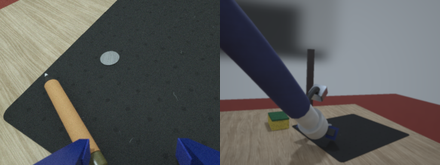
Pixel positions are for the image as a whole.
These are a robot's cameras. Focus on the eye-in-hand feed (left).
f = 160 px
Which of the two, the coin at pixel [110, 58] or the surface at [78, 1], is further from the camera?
the surface at [78, 1]
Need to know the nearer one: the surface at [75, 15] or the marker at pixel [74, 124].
the marker at pixel [74, 124]
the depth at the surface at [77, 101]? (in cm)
16 cm
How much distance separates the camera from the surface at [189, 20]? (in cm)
21 cm
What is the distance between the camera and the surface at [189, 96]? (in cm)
14 cm
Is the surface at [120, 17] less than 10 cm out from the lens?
nope
